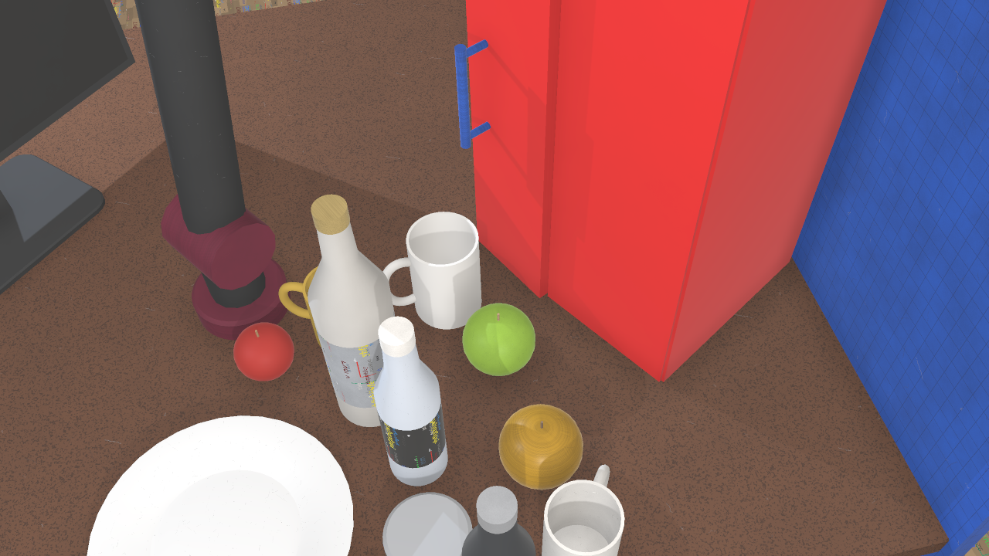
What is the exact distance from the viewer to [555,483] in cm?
88.3

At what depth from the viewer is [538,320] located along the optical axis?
105.0 centimetres

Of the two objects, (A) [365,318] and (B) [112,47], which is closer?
(A) [365,318]

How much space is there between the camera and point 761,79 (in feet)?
2.31

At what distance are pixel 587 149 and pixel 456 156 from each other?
0.40m

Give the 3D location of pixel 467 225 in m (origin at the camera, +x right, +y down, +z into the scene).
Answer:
(-0.029, -0.057, 1.000)

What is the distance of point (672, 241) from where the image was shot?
2.732 feet

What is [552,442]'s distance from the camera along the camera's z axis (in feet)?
2.85

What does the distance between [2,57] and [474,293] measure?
1.989 ft

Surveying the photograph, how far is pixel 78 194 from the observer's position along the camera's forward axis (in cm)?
117.4

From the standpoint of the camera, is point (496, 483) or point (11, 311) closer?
point (496, 483)

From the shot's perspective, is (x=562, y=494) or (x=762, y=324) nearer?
(x=562, y=494)

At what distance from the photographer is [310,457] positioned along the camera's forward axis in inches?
36.58

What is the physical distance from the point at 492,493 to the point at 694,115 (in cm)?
33.1

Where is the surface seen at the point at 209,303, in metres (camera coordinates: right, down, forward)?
(-0.321, 0.029, 1.030)

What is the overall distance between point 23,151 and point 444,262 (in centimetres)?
62.5

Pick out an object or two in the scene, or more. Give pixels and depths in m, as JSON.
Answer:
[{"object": "bottle", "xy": [348, 311], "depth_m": 0.816}]

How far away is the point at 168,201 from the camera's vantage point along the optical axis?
3.865 feet
